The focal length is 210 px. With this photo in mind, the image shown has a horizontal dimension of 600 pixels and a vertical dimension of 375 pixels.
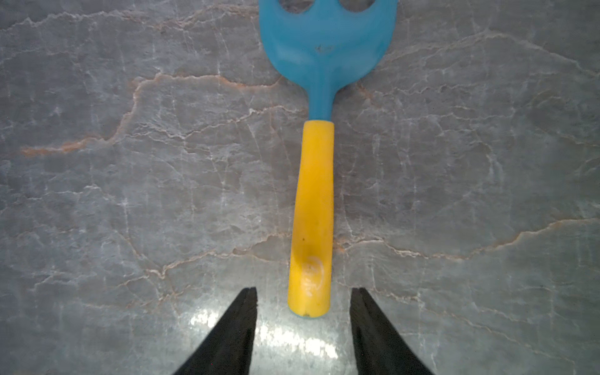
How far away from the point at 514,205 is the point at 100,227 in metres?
0.272

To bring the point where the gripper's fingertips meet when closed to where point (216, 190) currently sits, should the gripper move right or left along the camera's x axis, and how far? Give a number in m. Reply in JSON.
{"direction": "left", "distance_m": 0.058}

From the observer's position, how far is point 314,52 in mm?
109

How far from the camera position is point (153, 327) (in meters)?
0.151

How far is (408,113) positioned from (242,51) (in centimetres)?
11.0

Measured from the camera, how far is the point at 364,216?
0.131 metres

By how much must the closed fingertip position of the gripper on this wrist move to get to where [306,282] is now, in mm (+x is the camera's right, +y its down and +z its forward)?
(2, -1, 16)

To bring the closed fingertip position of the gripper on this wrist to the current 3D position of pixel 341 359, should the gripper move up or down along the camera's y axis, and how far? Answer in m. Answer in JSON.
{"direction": "down", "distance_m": 0.058}

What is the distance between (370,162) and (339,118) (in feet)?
0.105

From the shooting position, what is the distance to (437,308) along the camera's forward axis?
0.130 m

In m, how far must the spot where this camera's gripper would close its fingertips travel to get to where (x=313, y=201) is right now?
0.044

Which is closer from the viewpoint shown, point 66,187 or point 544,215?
point 544,215

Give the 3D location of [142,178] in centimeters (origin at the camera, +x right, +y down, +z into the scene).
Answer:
(-11.0, -0.3, 14.6)

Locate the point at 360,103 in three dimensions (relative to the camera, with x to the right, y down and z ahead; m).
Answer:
(0.036, -0.045, 0.129)

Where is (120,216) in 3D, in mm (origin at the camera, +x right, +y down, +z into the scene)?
(-129, 22, 149)

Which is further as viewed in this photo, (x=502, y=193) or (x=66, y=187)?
(x=66, y=187)

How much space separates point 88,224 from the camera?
6.01 inches

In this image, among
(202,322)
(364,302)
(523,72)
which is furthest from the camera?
(202,322)

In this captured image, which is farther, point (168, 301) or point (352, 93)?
point (168, 301)

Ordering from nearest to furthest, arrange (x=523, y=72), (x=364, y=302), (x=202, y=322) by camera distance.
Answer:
(x=364, y=302) < (x=523, y=72) < (x=202, y=322)

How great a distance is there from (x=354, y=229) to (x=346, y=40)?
9.9cm

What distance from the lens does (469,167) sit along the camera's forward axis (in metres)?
0.124

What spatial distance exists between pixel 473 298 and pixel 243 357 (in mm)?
135

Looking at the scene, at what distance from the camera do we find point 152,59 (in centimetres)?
14.1

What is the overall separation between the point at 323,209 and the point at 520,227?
4.65 inches

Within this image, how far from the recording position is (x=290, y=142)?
134mm

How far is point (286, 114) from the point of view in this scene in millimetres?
134
